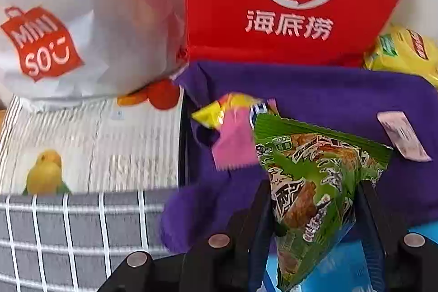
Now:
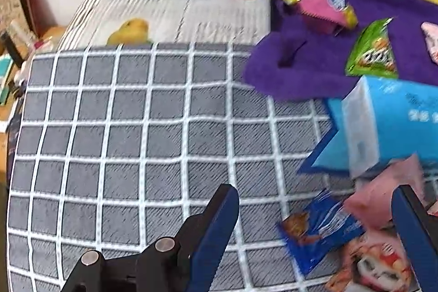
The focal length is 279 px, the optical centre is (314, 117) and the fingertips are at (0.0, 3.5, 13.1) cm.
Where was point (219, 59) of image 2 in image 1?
[132, 216]
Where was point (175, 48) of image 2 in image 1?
[85, 203]
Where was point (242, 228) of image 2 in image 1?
out of view
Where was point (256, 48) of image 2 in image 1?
[168, 205]
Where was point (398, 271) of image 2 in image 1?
out of view
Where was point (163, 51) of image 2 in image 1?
[74, 208]
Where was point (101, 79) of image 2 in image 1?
[26, 237]
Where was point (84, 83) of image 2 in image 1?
[14, 239]
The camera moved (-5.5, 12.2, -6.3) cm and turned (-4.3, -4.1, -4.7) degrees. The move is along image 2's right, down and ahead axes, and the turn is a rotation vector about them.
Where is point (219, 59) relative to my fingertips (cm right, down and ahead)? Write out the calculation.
Same point in image 1: (132, 216)
Lens distortion: too large to triangulate
Depth by eye ≈ 27.9 cm
Right of the camera ≈ -10.1 cm
Down from the camera ≈ -6.1 cm
From the fingertips = (right, down, depth) − fingertips = (-10.1, -6.1, 27.9) − (0.0, 3.5, 13.1) = (-10.1, -9.6, 14.8) cm
Between the fingers? no
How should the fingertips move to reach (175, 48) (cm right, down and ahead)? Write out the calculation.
Same point in image 1: (85, 203)
Lens distortion: too large to triangulate
Depth by eye ≈ 26.5 cm
Right of the camera ≈ -14.9 cm
Down from the camera ≈ -7.3 cm
From the fingertips = (right, down, depth) − fingertips = (-14.9, -7.3, 26.5) − (0.0, 3.5, 13.1) = (-14.9, -10.8, 13.4) cm
Between the fingers? no
